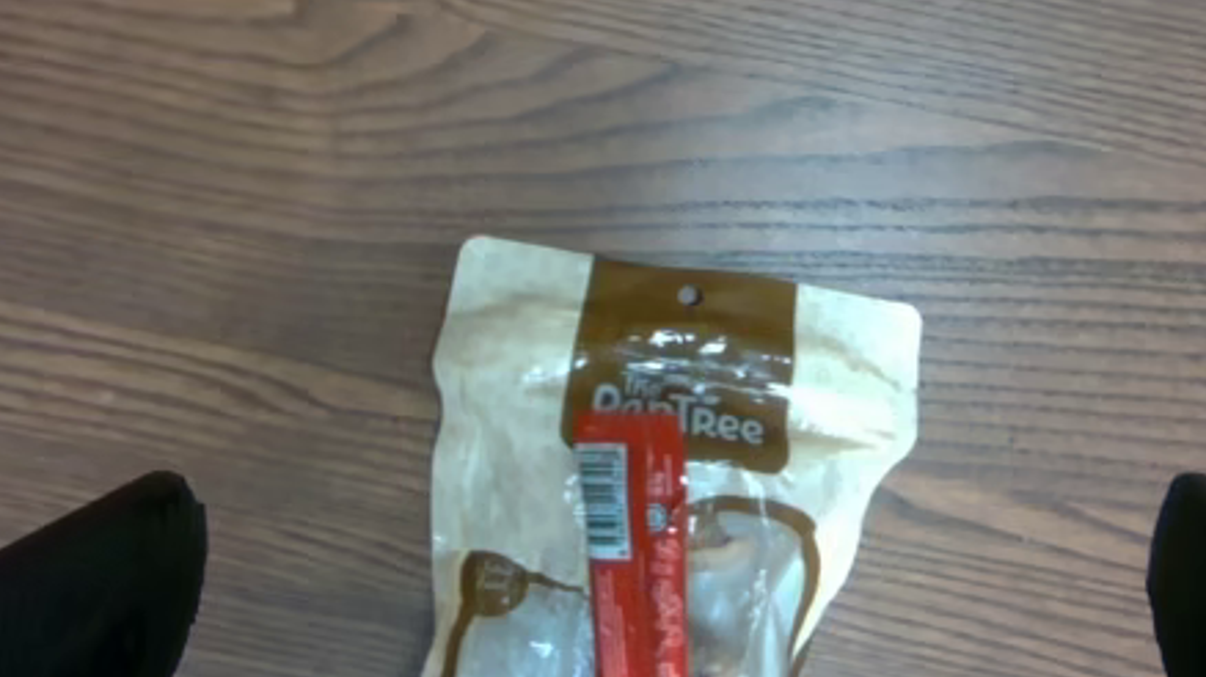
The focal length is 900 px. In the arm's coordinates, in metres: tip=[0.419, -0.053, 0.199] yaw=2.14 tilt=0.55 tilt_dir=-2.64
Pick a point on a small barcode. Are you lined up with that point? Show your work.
Small barcode: at (601, 458)
Going straight down, the gripper lands at: (633, 369)
Offset right in the image: about -0.010 m
Offset up in the image: about -0.025 m
Image right, in the arm's axes = (cos(yaw), sin(yaw)) = (cos(2.14), sin(2.14)) = (-0.539, 0.842)
Image up, in the arm's axes = (-sin(yaw), cos(yaw)) = (-0.842, -0.539)
Move = offset right * image right + offset up * image up = -0.010 * (-0.539, 0.842) + (-0.025) * (-0.842, -0.539) = (0.026, 0.005) m
Target = tip + move = (0.419, -0.053) + (0.026, 0.005) = (0.445, -0.048) m
Distance to move = sqrt(0.026^2 + 0.005^2) = 0.026 m
Lined up (within 0.02 m)? 0.026 >= 0.02, so no
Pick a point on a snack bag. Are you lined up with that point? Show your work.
Snack bag: at (775, 359)
Going straight down, the gripper lands at: (633, 369)
Offset right in the image: about 0.045 m
Offset up in the image: about 0.003 m
Image right, in the arm's axes = (cos(yaw), sin(yaw)) = (cos(2.14), sin(2.14)) = (-0.539, 0.842)
Image up, in the arm's axes = (-sin(yaw), cos(yaw)) = (-0.842, -0.539)
Move = offset right * image right + offset up * image up = 0.045 * (-0.539, 0.842) + 0.003 * (-0.842, -0.539) = (-0.027, 0.036) m
Target = tip + move = (0.419, -0.053) + (-0.027, 0.036) = (0.392, -0.017) m
Distance to move = sqrt((-0.027)^2 + 0.036^2) = 0.045 m
Lined up (within 0.02 m)? 0.045 >= 0.02, so no
